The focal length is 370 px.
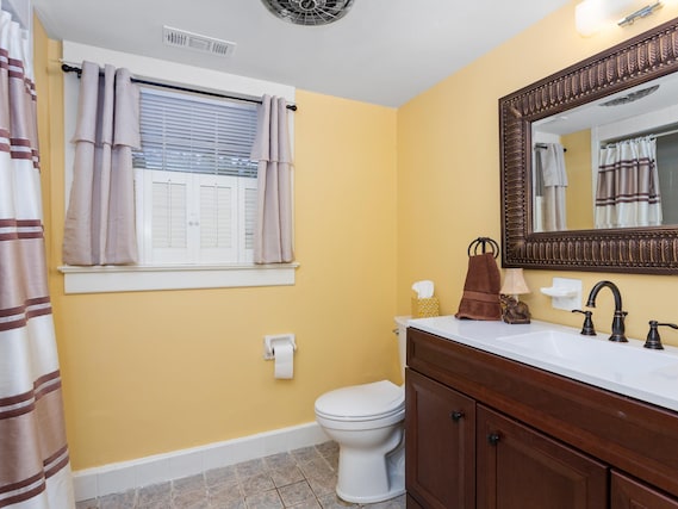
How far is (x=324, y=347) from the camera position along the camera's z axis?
2456 mm

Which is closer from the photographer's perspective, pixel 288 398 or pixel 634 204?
pixel 634 204

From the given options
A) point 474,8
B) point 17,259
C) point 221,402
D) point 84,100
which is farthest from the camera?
point 221,402

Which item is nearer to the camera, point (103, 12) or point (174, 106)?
point (103, 12)

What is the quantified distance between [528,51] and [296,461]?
250 centimetres

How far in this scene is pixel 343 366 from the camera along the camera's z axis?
98.8 inches

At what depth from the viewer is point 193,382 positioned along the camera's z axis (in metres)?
2.15

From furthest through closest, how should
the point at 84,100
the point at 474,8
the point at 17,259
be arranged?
the point at 84,100 > the point at 474,8 > the point at 17,259

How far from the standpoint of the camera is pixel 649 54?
48.4 inches

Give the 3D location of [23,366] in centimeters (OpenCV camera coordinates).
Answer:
(-101, 36, 123)

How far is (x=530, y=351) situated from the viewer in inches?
46.2

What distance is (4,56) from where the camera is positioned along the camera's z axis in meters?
1.30

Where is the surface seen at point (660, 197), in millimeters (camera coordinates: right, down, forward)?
(1104, -196, 1227)

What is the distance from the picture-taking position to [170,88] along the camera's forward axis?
6.87ft

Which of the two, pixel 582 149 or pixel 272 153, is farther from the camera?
pixel 272 153

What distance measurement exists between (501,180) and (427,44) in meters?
0.77

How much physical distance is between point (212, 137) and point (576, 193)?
1914 mm

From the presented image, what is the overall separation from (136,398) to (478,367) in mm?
1785

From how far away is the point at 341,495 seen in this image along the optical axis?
1.84 metres

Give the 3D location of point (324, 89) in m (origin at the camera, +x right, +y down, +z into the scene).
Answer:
(-0.09, -1.05, 2.37)

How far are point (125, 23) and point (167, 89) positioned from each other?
397mm

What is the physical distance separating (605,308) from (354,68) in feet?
5.64

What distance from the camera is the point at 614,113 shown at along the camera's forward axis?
1.37 metres
